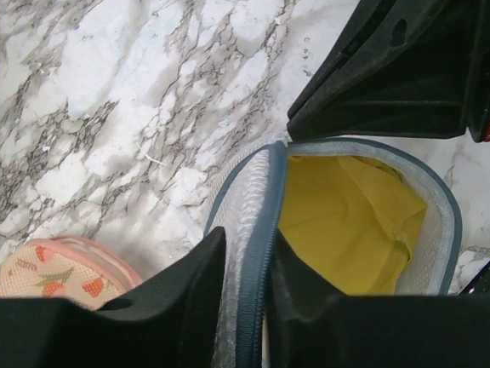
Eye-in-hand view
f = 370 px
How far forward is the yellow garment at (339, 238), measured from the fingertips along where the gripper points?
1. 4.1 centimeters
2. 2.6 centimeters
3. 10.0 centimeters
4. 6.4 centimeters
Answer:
3.
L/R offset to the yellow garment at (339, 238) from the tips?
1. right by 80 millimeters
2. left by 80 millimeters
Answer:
1.
